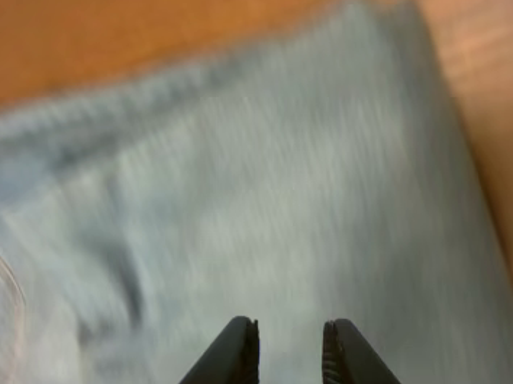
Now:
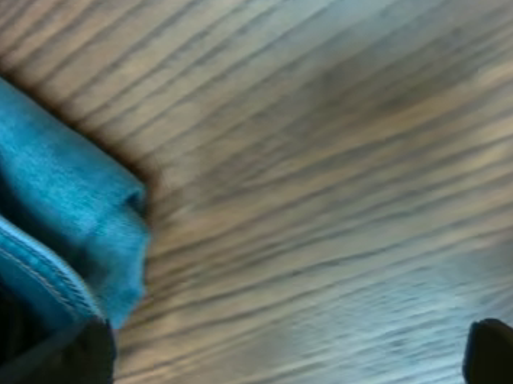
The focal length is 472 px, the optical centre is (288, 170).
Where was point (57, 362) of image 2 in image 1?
on the gripper
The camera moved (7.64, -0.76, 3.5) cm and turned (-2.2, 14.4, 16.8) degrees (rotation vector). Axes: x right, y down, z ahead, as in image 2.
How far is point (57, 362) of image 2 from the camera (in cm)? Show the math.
Same point in image 1: it moves with the camera, so can't triangulate
Estimated depth ≈ 7.4 cm
